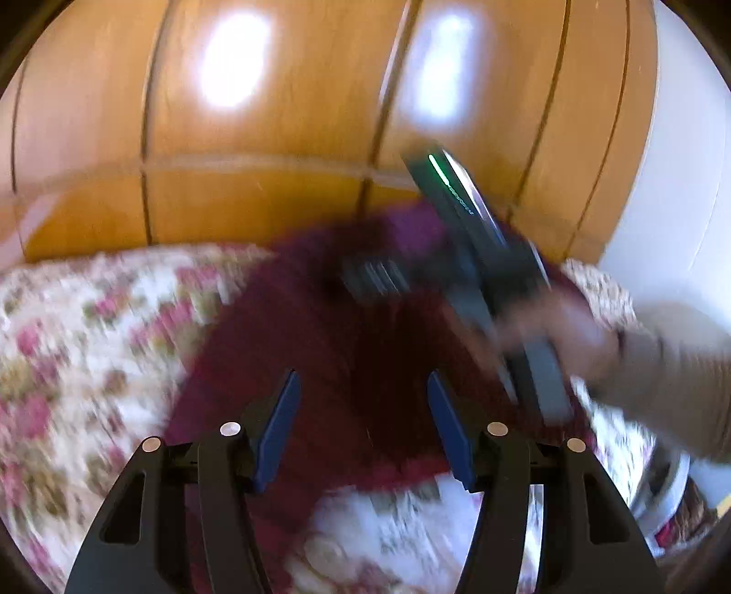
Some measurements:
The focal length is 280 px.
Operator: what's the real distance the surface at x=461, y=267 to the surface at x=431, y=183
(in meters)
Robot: 0.056 m
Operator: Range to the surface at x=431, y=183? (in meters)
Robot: 0.159 m
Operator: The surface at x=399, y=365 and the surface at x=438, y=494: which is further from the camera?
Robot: The surface at x=399, y=365
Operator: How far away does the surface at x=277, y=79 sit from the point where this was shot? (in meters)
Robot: 0.291 m
